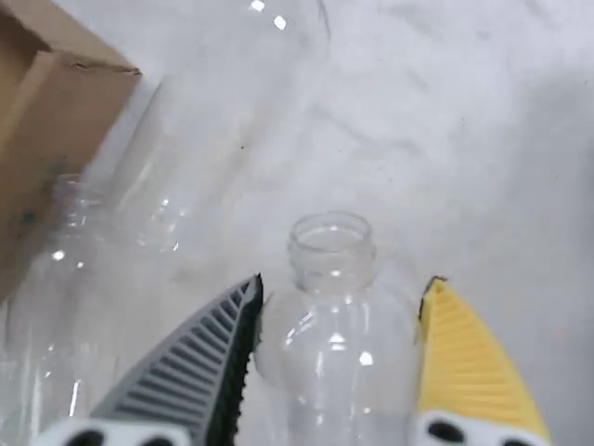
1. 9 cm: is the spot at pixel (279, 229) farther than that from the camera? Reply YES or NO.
YES
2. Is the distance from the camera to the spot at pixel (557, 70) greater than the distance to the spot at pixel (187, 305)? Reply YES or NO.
NO
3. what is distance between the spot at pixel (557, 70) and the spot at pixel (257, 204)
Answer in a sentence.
A straight line from the spot at pixel (557, 70) to the spot at pixel (257, 204) would be 12.3 cm long.
